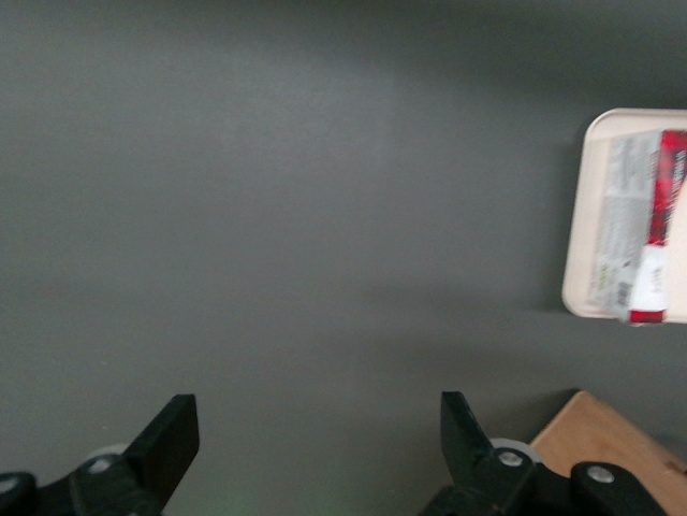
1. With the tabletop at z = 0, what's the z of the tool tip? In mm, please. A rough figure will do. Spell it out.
four hundred eighteen millimetres
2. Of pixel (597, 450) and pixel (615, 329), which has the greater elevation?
pixel (597, 450)
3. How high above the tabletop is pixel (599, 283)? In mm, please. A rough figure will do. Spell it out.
twenty-one millimetres
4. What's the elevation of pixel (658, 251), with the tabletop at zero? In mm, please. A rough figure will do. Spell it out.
ninety-six millimetres
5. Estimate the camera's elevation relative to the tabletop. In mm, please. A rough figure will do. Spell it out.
five hundred sixty-seven millimetres
